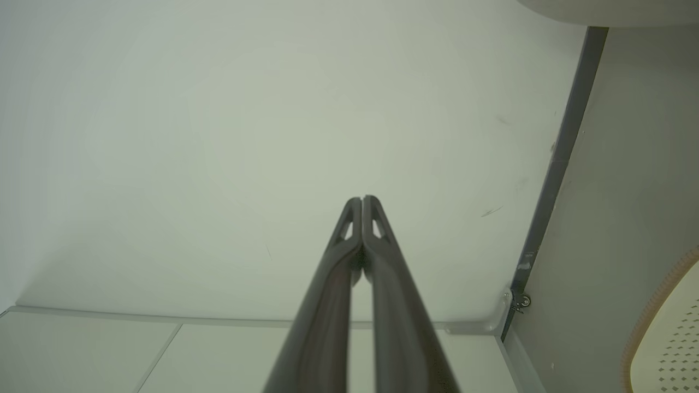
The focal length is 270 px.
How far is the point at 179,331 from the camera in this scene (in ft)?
3.29

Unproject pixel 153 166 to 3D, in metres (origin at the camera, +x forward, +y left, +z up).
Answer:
(0.747, 0.548, 0.143)

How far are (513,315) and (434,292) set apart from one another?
1.058ft

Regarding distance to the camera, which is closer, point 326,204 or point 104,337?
point 326,204

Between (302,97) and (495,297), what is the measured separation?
0.94m

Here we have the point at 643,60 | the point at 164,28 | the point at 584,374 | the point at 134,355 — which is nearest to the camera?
the point at 643,60

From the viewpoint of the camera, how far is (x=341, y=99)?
65.0 centimetres

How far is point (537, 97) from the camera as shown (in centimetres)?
63.5

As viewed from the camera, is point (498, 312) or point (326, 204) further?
point (498, 312)

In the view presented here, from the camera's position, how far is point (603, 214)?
1.997 feet

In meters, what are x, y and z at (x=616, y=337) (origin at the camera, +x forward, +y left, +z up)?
(0.581, -0.599, -0.268)

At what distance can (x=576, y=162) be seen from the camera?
67.9 centimetres

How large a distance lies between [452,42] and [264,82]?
432 mm

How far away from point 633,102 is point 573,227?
1.053ft

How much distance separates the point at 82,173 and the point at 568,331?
1450 millimetres

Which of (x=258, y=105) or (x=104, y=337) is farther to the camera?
(x=104, y=337)

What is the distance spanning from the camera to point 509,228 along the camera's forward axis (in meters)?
0.84

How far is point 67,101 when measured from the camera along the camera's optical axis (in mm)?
654

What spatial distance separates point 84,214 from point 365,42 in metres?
0.98

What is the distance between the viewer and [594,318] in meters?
0.64

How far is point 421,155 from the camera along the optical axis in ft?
2.37

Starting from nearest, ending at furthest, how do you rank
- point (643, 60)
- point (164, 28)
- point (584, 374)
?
point (643, 60) → point (164, 28) → point (584, 374)

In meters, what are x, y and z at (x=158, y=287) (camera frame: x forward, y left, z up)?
(1.003, 0.717, -0.263)
